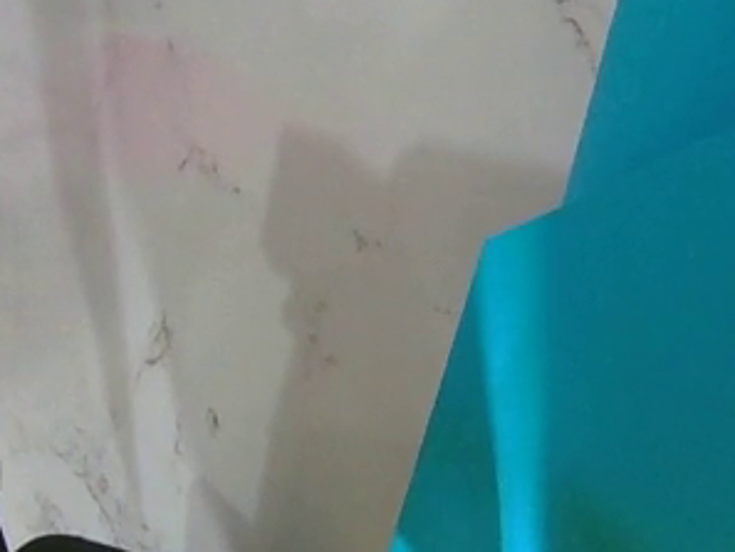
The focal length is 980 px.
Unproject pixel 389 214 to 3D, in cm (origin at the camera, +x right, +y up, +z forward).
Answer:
(0.3, 0.8, 13.3)

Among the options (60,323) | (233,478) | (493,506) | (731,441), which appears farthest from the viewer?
(60,323)

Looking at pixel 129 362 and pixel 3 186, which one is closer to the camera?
pixel 129 362

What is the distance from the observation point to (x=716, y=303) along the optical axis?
6.7cm

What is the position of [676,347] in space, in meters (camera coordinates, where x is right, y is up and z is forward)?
(0.023, -0.005, 0.071)

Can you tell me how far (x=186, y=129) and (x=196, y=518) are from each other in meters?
0.071

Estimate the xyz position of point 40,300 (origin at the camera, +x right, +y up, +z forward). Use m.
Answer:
(-0.079, -0.006, 0.254)

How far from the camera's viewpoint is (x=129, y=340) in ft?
0.685

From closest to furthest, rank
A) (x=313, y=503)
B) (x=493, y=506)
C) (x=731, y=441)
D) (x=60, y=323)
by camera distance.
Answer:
(x=731, y=441) < (x=493, y=506) < (x=313, y=503) < (x=60, y=323)

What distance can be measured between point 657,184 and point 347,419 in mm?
81

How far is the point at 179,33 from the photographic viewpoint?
0.186m

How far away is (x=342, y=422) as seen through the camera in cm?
14.3

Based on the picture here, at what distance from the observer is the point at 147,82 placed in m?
0.199

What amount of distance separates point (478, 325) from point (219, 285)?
0.093 m

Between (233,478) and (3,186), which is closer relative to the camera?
(233,478)

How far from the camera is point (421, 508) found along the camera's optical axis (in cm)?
9.9

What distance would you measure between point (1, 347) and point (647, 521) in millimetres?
241

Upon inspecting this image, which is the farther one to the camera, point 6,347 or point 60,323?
point 6,347

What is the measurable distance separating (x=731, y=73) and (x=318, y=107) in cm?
8.4

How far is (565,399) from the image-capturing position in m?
0.081

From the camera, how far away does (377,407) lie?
5.36 inches

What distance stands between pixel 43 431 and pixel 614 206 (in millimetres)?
211

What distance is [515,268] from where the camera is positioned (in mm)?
84
